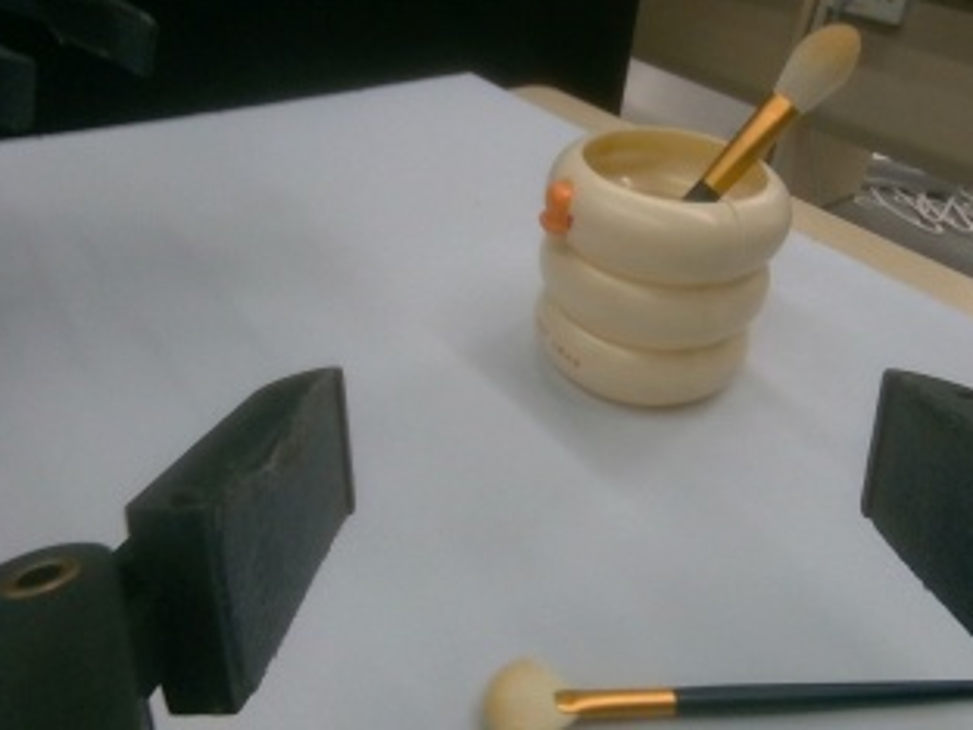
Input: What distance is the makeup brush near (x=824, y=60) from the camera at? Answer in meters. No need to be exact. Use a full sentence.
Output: The camera sees the makeup brush near (x=824, y=60) at a depth of 0.27 meters.
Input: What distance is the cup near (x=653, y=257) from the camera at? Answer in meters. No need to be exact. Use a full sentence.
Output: The camera sees the cup near (x=653, y=257) at a depth of 0.26 meters.
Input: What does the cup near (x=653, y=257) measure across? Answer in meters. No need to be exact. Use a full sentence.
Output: For the cup near (x=653, y=257), the width is 0.10 meters.
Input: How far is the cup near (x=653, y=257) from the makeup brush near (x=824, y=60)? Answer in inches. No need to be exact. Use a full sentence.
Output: Measured point to point, the cup near (x=653, y=257) and the makeup brush near (x=824, y=60) are 4 inches apart.
